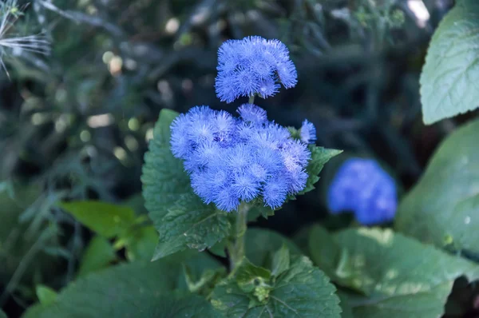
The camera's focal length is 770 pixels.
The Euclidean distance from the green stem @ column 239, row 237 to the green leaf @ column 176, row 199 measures 1.3in.
